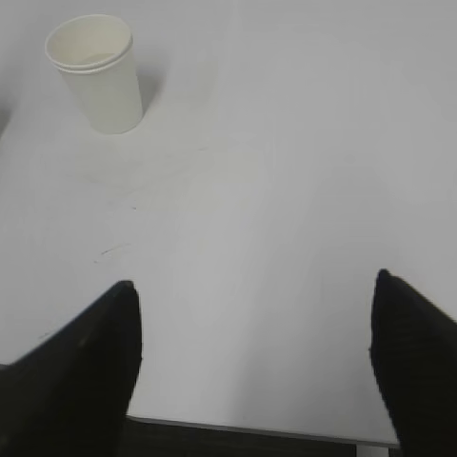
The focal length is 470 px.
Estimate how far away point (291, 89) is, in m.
0.489
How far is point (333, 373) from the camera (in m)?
0.322
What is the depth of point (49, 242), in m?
0.385
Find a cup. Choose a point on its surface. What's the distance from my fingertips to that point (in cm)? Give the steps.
Where the fingertips would meet: pixel (255, 309), depth ≈ 12.1 cm
Cup: pixel (88, 48), depth ≈ 42.2 cm
Forward = object depth - fingertip depth = 42.2 - 12.1 = 30.1 cm
Right of the fingertips ≈ -15.3 cm
Down from the fingertips ≈ -17.2 cm
Distance = √(forward² + right² + down²) = √(30.1² + (-15.3)² + (-17.2)²) = 37.9 cm
